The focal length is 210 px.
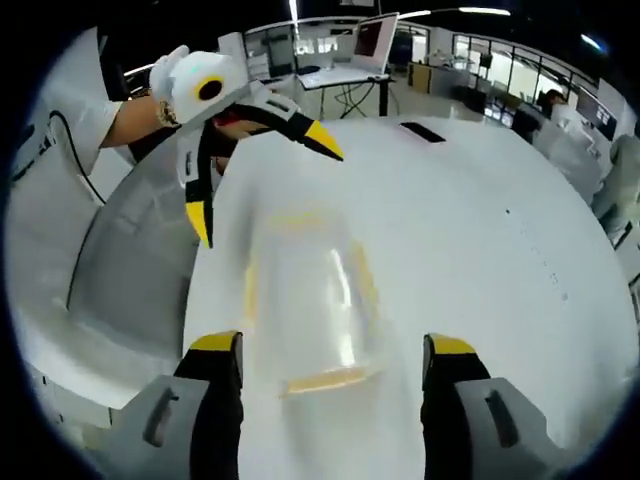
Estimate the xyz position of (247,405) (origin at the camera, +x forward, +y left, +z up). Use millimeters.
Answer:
(174, 90, -182)

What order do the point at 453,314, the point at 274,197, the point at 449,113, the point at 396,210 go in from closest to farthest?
the point at 453,314 < the point at 396,210 < the point at 274,197 < the point at 449,113

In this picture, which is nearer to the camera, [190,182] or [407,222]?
[190,182]

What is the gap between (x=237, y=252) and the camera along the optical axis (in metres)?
0.308

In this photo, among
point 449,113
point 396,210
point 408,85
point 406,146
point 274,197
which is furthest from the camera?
point 408,85

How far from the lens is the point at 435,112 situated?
8.772 feet

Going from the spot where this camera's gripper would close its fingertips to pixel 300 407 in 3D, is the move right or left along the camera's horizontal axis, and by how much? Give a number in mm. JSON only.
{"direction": "left", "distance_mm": 40}

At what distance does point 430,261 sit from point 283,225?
0.746 ft

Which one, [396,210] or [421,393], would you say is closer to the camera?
[421,393]

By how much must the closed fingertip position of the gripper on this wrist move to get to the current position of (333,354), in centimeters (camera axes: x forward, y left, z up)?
(8.1, 0.5, -6.5)

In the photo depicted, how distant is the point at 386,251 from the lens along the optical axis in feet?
0.930

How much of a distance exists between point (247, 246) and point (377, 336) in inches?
8.95

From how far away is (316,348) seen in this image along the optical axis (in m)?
0.214

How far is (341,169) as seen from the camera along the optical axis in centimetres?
41.4

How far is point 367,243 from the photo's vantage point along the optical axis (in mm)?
295

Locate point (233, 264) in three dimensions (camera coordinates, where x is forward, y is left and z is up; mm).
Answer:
(295, 141, -31)

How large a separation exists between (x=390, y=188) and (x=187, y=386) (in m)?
0.385

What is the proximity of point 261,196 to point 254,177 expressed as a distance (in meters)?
0.081

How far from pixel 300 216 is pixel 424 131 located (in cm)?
46.5

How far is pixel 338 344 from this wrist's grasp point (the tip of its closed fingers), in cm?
10.4

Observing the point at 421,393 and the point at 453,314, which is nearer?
the point at 421,393

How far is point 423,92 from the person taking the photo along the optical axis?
3.504 metres

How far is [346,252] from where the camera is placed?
0.289 metres

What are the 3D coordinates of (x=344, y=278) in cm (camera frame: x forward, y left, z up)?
(26.5, -2.2, -4.4)

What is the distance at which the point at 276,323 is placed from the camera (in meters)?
0.235

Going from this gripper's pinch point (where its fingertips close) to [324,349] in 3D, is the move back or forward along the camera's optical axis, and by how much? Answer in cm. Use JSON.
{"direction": "forward", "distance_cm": 8.5}

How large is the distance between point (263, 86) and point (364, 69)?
2.165 feet
